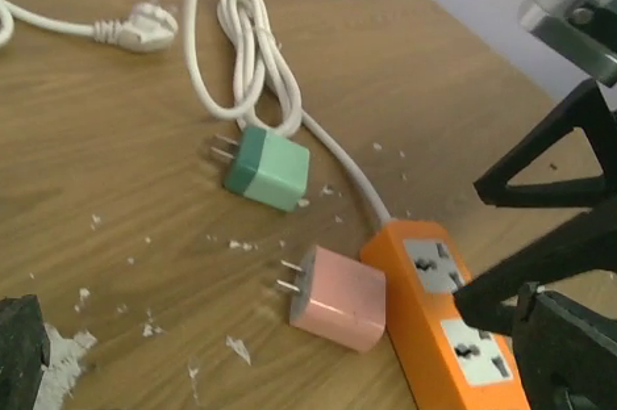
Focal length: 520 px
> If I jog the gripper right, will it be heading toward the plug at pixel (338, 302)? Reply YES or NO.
YES.
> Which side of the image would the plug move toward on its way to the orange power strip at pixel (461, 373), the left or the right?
Right.
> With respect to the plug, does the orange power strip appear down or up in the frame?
Down.
